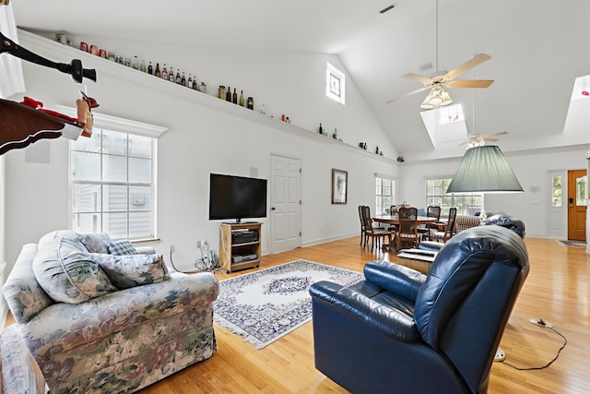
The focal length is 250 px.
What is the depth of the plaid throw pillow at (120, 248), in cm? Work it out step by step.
Edge pixels: (107, 250), (135, 248)
Real size ≈ 25.6 cm
Size in pixels = √((135 − 107)² + (250 − 248)²) = 28 px
Distance = focal length × real size ÷ size in pixels = 250 × 25.6 ÷ 28 = 228.6 cm
